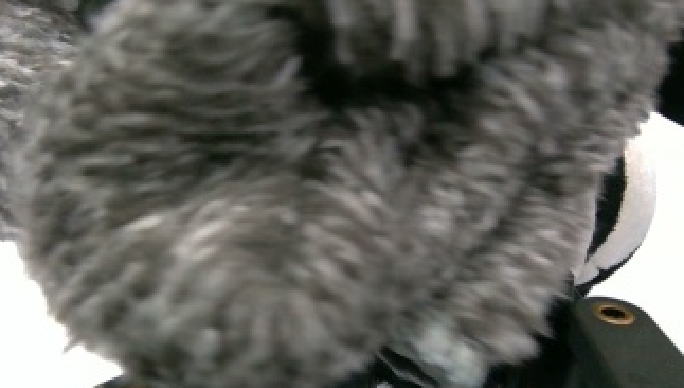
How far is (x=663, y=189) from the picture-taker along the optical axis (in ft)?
1.10

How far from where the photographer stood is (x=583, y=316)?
0.08 metres

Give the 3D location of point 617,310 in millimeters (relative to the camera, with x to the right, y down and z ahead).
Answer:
(53, 22, 82)

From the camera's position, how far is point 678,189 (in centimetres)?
33.8

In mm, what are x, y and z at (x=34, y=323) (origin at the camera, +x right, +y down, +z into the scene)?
(-139, 59, 219)

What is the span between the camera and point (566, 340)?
0.277 feet

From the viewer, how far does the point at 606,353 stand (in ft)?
0.23

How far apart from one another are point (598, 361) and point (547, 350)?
0.02m

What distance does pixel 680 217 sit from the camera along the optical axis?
1.032ft

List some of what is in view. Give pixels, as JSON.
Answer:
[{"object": "sock", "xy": [308, 174]}]

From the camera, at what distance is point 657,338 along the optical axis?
0.240 ft

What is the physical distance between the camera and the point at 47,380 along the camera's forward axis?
20.0 cm

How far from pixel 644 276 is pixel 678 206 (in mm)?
94
